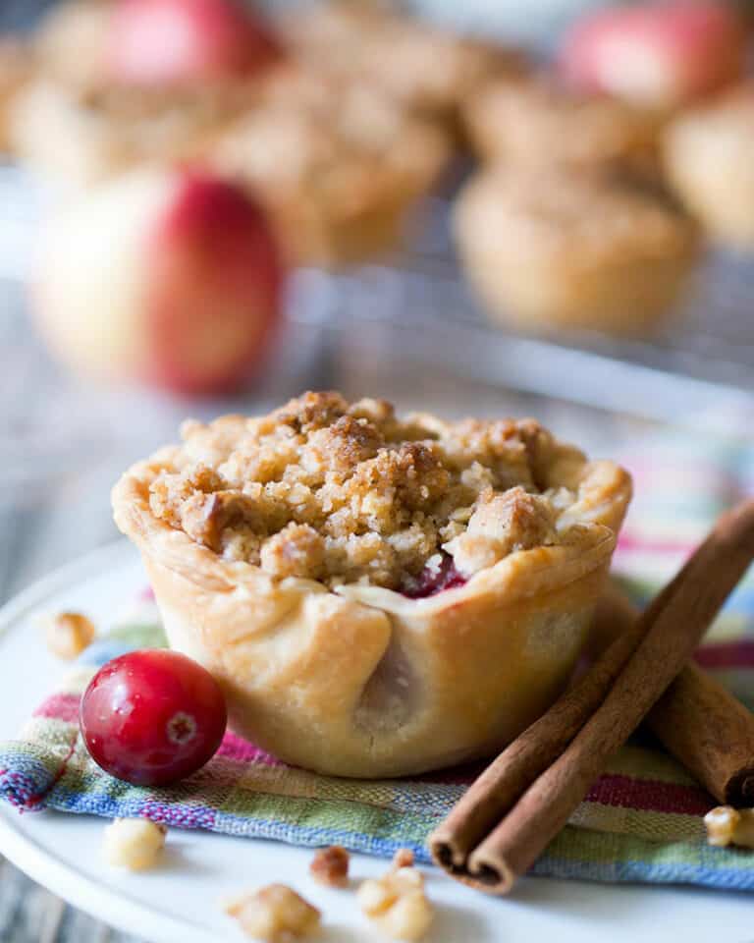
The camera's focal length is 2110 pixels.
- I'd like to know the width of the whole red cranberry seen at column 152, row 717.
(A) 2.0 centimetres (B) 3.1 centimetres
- (A)
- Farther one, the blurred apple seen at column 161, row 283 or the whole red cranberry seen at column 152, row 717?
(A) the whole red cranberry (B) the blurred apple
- (B)
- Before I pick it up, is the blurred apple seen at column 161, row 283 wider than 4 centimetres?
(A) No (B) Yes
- (B)
